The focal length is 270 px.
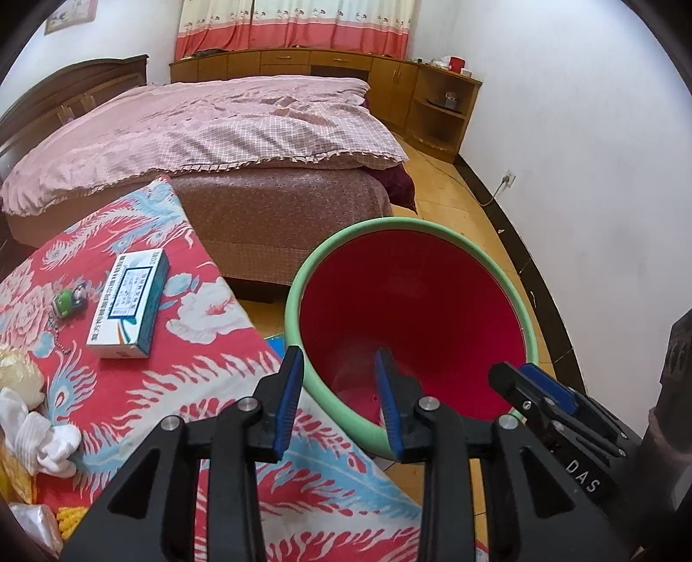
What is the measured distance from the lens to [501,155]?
128.3 centimetres

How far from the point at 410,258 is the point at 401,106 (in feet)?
8.14

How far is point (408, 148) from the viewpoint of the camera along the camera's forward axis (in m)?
2.04

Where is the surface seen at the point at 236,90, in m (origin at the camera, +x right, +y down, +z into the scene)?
(-0.564, -1.043, 1.047)

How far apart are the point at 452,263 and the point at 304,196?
0.36 metres

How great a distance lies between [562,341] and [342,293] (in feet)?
3.39

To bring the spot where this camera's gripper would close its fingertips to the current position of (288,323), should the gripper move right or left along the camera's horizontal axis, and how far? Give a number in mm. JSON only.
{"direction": "left", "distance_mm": 40}

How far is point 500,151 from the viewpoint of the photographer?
1.30 meters

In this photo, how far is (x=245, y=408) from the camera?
0.236ft

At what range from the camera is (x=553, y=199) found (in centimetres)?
88.2

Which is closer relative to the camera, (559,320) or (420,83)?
(559,320)

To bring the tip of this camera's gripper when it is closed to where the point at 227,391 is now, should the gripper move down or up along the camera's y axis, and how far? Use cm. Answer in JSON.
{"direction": "down", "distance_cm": 2.5}

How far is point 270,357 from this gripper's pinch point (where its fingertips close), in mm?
48

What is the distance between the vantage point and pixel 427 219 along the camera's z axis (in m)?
1.30

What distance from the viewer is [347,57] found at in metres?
1.90

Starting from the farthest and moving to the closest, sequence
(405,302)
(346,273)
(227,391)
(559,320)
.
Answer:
(559,320)
(405,302)
(346,273)
(227,391)

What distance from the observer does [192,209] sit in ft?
1.76

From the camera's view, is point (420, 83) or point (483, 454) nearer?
point (483, 454)

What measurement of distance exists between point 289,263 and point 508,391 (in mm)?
578

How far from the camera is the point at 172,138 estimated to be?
0.52 m

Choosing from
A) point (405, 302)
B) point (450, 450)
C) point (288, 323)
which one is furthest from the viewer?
point (405, 302)

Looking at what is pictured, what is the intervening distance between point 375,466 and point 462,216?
5.045 ft

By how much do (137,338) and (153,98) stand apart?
2.03 m

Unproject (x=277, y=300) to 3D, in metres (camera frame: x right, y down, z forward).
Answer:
(-0.198, 0.042, 0.790)

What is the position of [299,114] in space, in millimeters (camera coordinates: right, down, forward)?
(-111, -434, 567)

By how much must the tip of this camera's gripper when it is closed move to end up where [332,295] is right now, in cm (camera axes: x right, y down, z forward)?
(-1.1, -2.4, 15.5)
